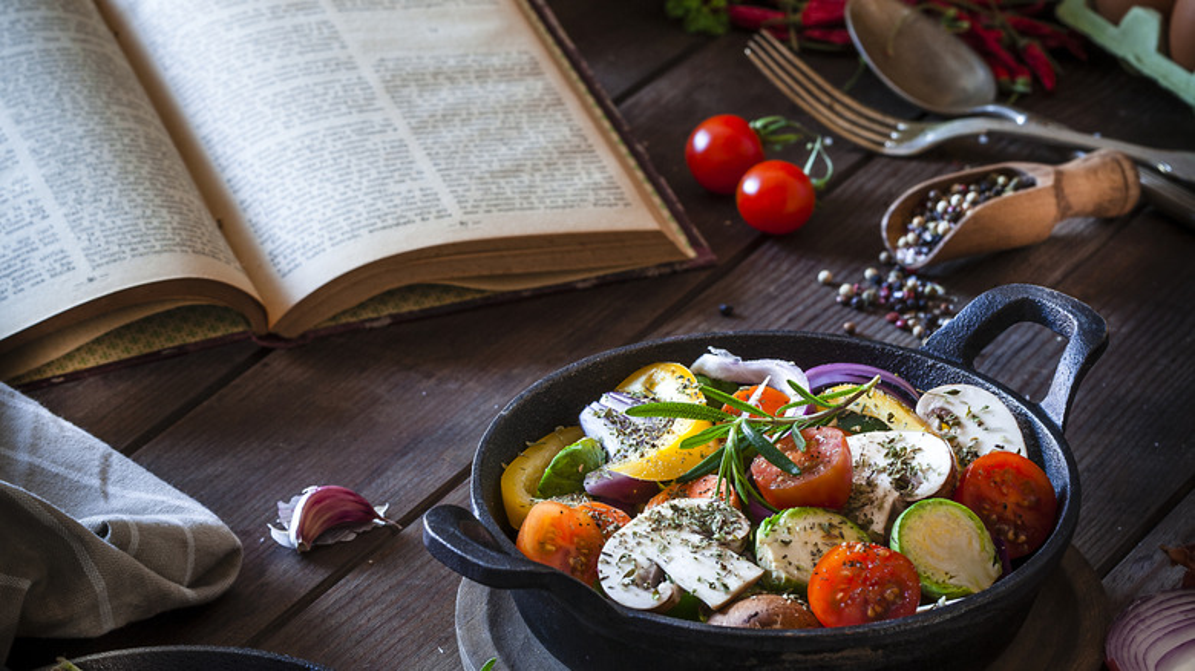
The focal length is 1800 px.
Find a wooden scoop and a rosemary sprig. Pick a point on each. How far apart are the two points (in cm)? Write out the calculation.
Wooden scoop: at (1021, 206), depth: about 62.4 cm
Rosemary sprig: at (748, 431), depth: about 45.7 cm
Offset in the image plane: about 12.9 cm
Depth offset = 62.4 - 45.7 = 16.7 cm
Total distance = sqrt(offset in the image plane^2 + depth offset^2) = sqrt(12.9^2 + 16.7^2) = 21.1 cm
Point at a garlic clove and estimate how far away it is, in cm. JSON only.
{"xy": [325, 517], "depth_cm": 53.7}
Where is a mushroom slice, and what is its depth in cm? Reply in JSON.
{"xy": [679, 555], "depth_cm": 44.8}
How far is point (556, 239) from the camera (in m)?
0.632
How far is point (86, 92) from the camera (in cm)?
63.8
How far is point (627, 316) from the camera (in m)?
0.625
